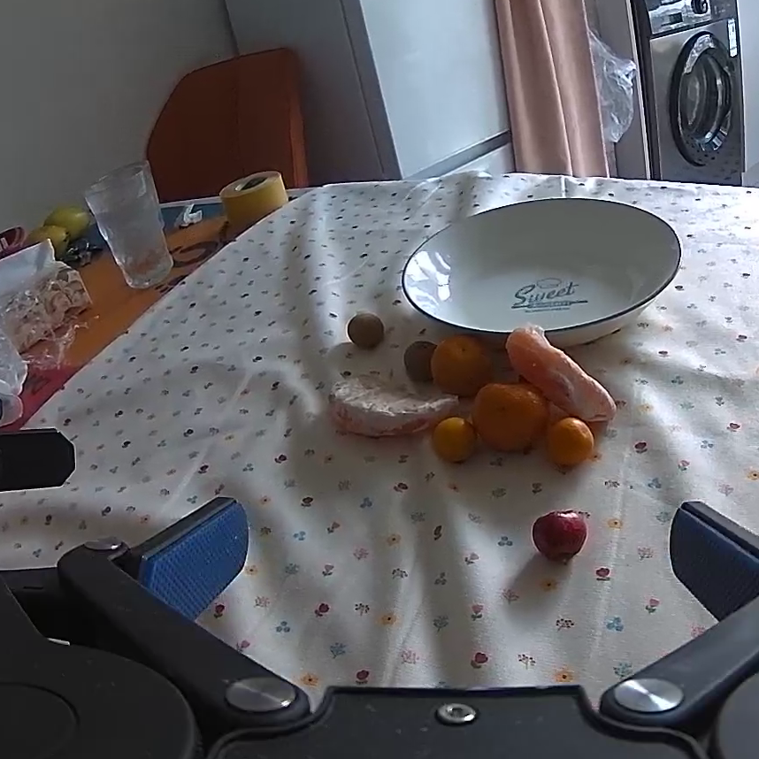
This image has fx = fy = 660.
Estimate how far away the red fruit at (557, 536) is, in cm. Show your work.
Real span ≈ 2.5 cm
Edge pixels: (532, 536), (586, 536)
Apparent span = 586 - 532 = 54 px
Distance from the camera = focal length × real span / apparent span = 660 × 2.5 / 54 = 30.6 cm
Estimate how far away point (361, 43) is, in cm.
113.5
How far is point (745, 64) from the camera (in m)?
2.023
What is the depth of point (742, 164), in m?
2.167
